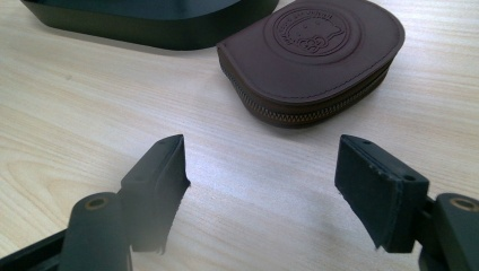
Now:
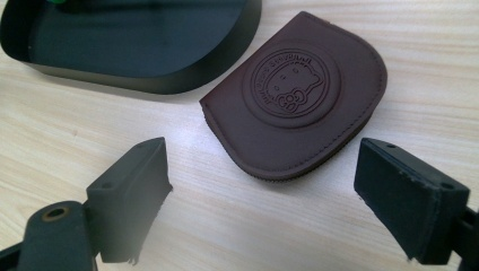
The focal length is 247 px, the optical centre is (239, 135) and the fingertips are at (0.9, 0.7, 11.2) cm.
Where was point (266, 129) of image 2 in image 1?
[285, 64]
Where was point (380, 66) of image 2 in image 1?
[398, 25]
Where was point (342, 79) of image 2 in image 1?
[363, 31]
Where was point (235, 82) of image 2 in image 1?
[257, 28]
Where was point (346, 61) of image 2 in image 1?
[366, 19]
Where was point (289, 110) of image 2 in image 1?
[310, 50]
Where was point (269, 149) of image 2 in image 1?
[288, 80]
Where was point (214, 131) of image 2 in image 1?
[229, 69]
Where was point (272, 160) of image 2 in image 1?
[291, 89]
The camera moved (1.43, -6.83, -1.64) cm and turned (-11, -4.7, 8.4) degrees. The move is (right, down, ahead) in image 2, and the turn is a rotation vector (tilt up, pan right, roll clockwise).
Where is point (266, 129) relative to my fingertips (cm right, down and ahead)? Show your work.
In image 1: (285, 64)
Lens distortion: small
Without the rotation = (285, 64) rotated by (11, 4.7, -8.4) degrees = (295, -1)
Parallax in y = -1 - 129 = -130 px
Pixels from centre = -1 - 135 = -136 px
Depth = (focal length * move down - pixels from centre * move ahead) / parallax = (247 * (-6.83) - (-136) * (-1.64)) / (-130) = (-1687.01 - 223.04) / (-130) = -1910.05 / (-130) = 14.7 cm
Right of the camera = (x - centre x) * depth / focal length = (266 - 239) * 14.7 / 247 = 1.6 cm
Down from the camera = (y - centre y) * depth / focal length = (129 - 135) * 14.7 / 247 = -0.4 cm
Offset = (right, down, depth) - fingertips = (1.6, -0.4, 14.7) - (0.9, 0.7, 11.2) = (0.7, -1.1, 3.5) cm
Between the fingers? no
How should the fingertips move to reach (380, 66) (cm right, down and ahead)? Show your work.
In image 1: (398, 25)
Lens distortion: small
Without the rotation = (398, 25) rotated by (11, 4.7, -8.4) degrees = (426, -77)
Parallax in y = -77 - 66 = -143 px
Pixels from centre = -77 - 135 = -212 px
Depth = (focal length * move down - pixels from centre * move ahead) / parallax = (247 * (-6.83) - (-212) * (-1.64)) / (-143) = (-1687.01 - 347.68) / (-143) = -2034.69 / (-143) = 14.2 cm
Right of the camera ≈ 8.2 cm
Down from the camera ≈ -4.1 cm
Offset = (right, down, depth) - fingertips = (8.2, -4.1, 14.2) - (0.9, 0.7, 11.2) = (7.3, -4.8, 3.0) cm
Between the fingers? no
